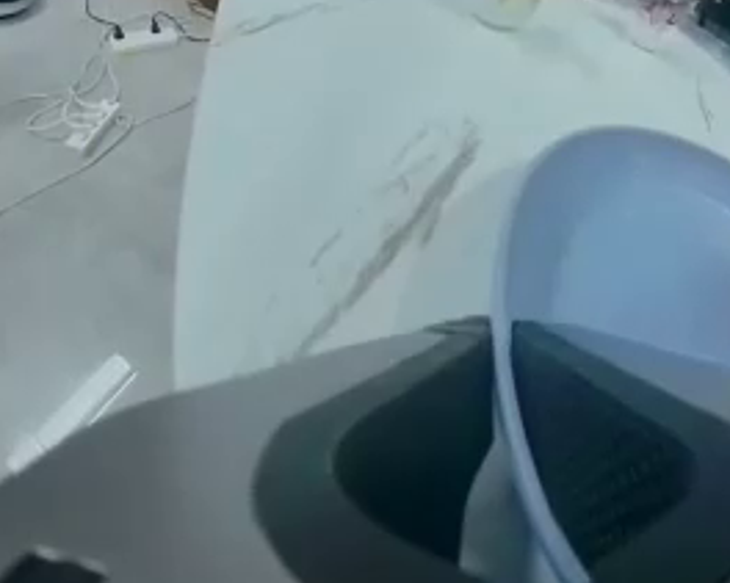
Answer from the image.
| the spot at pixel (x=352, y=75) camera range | 7.5 inches |
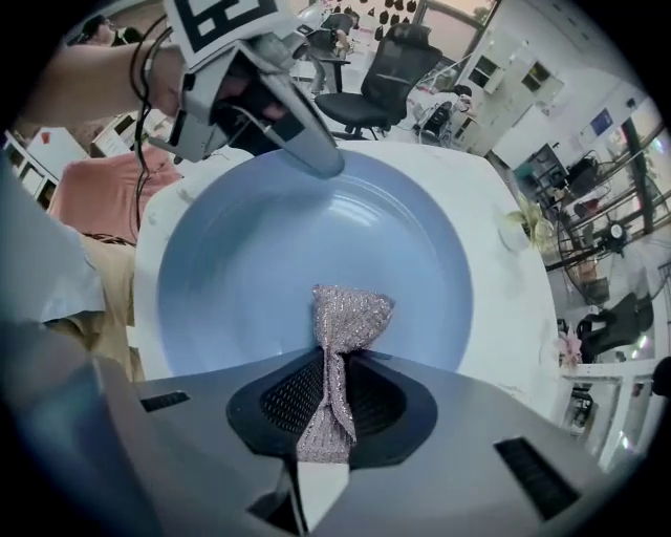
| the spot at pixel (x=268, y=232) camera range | 5.5 inches |
